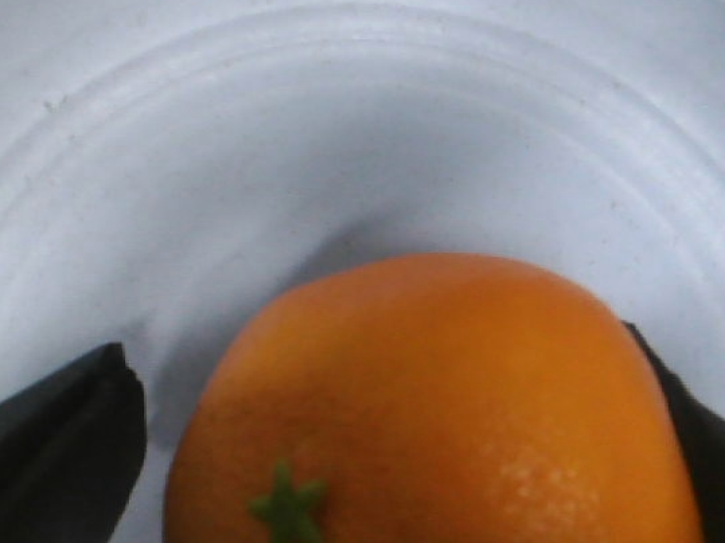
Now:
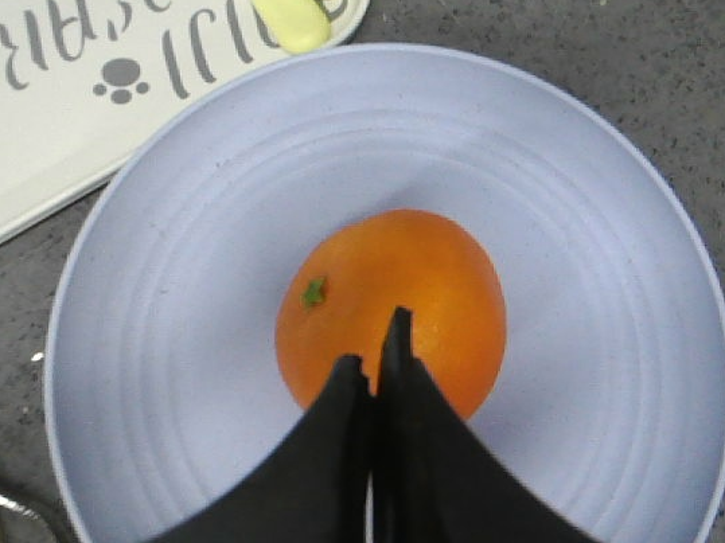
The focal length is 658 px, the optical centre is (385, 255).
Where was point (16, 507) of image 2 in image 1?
out of view
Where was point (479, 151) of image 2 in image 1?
[517, 78]
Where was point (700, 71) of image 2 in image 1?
out of view
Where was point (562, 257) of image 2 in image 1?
[664, 260]
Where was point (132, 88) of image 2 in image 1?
out of view
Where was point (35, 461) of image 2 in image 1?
out of view
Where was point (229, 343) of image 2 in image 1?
hidden
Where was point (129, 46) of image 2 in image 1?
out of view
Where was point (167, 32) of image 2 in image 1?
out of view
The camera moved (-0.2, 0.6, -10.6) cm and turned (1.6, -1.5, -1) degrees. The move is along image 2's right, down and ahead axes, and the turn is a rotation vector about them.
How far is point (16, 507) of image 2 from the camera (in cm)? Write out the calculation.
Match in image 1: out of view, so can't triangulate
Depth: about 22.3 cm
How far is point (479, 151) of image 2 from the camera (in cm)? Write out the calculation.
Match in image 1: (517, 78)
Lens distortion: small
Without the rotation = (517, 78) rotated by (-1.6, 1.5, 1) degrees = (537, 99)
Parallax in x = 537 - 479 = 58 px
Pixels from centre = 537 - 385 = 152 px
Depth = (focal length * move right - pixels from centre * move ahead) / parallax = (658 * (-0.2) - 152 * (-10.6)) / 58 = (-131.6 - (-1611.2)) / 58 = 1479.6 / 58 = 25.5 cm
